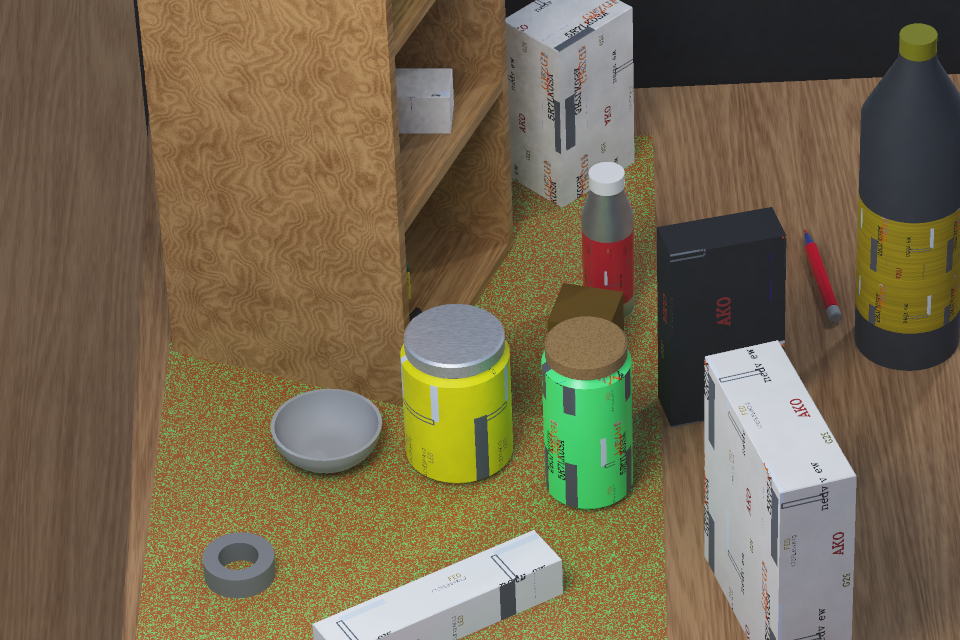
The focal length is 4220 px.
Operator: The spot at pixel column 126, row 231 or the jar @ column 587, row 413: which one is farther away from the camera?
Robot: spot at pixel column 126, row 231
Operator: I'd like to know the distance between the box @ column 569, row 93 and the bowl @ column 326, row 429. Give it in metres. Just the number.
Robot: 0.39
Operator: What's the depth to the spot at pixel column 38, row 64 in metres? Just the number.
Robot: 5.22
Operator: Depth reading at the box @ column 569, row 93 in metres? Just the number.
Robot: 3.64
Operator: distance the jar @ column 587, row 413 and the spot at pixel column 606, row 537
Give it in metres. Just the number.
Robot: 0.11
Operator: distance from camera to the bowl @ column 326, row 429 in metres? Just the number.
Robot: 3.47
Operator: Which of the spot at pixel column 624, row 305 and the spot at pixel column 788, row 478 is the camera farther from?
Robot: spot at pixel column 624, row 305
